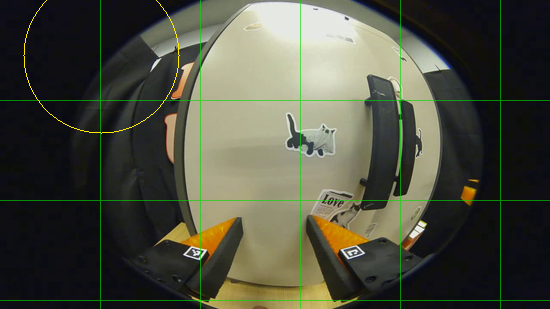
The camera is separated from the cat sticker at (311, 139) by 14 centimeters.
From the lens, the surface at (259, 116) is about 14 centimeters away.
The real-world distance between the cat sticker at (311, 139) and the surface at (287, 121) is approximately 3 centimeters.
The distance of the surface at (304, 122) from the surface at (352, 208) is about 14 centimeters.
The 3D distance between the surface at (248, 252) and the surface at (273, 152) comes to 17 centimeters.
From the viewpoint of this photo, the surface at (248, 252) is 16 centimeters away.
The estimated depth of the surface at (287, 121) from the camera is 14 centimeters.
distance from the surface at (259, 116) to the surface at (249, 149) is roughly 4 centimeters
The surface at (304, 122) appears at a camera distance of 14 centimeters.
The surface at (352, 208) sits 14 centimeters from the camera.
